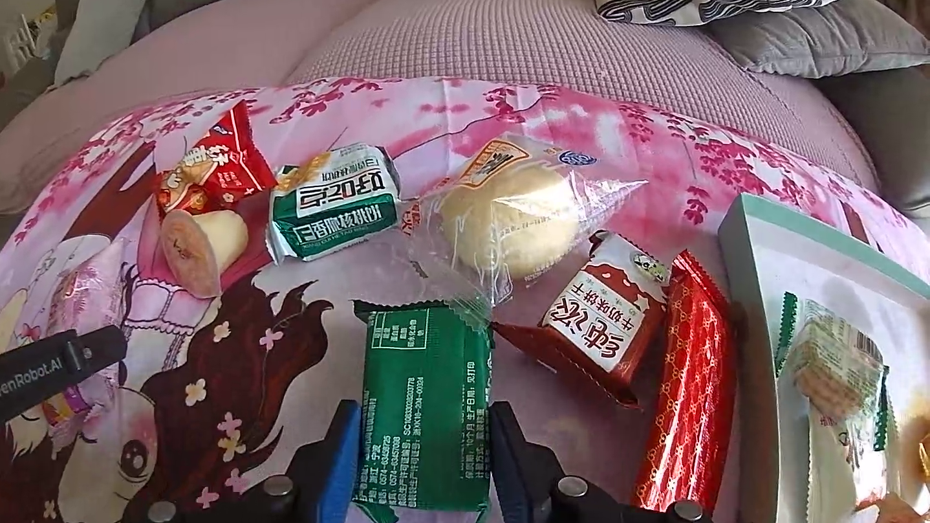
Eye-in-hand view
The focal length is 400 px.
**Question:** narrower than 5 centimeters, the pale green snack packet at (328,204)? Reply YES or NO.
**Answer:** NO

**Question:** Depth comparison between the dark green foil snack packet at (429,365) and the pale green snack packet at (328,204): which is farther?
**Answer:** the pale green snack packet

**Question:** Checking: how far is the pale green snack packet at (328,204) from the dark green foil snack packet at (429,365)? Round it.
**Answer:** 9 centimeters

